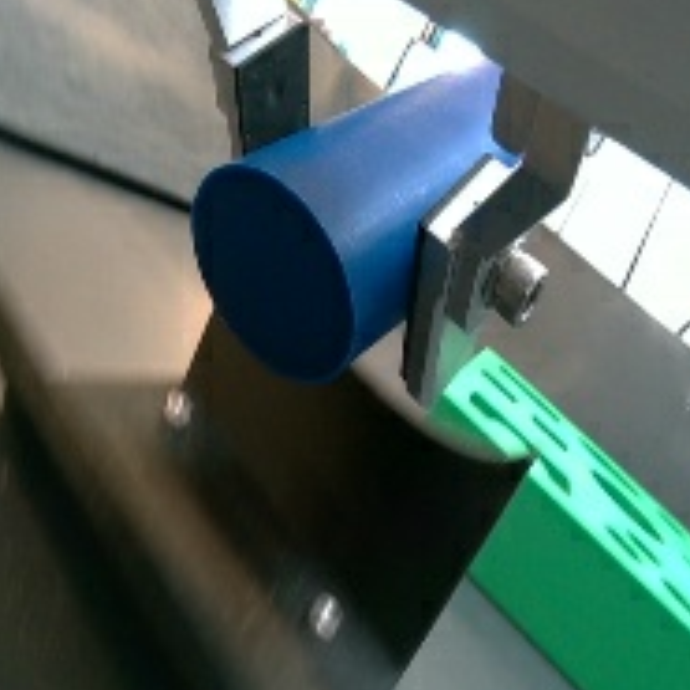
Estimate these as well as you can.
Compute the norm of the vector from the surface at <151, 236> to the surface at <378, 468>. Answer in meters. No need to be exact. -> 0.22
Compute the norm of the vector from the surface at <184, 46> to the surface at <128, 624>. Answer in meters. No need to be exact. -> 0.38
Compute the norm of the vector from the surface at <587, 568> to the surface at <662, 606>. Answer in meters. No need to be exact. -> 0.03
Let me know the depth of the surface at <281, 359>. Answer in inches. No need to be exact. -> 5
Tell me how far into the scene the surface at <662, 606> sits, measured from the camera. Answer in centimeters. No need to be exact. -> 26
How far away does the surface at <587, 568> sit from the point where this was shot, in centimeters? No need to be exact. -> 27
